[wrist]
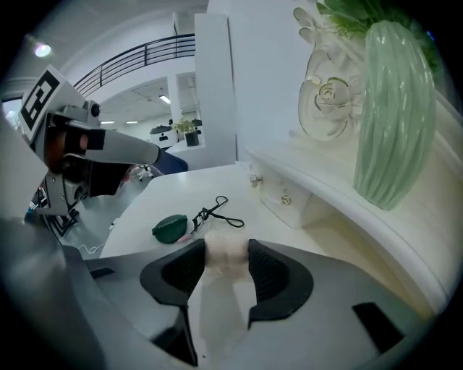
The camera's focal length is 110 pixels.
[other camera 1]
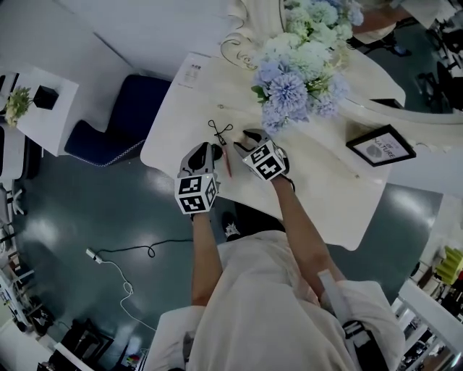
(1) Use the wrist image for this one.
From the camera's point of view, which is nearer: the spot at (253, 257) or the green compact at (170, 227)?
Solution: spot at (253, 257)
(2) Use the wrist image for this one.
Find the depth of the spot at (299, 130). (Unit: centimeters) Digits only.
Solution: 20.3
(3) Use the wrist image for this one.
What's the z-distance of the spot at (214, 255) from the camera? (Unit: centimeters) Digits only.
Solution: 9.0
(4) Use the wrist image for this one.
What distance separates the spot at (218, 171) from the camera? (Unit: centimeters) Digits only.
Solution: 33.9
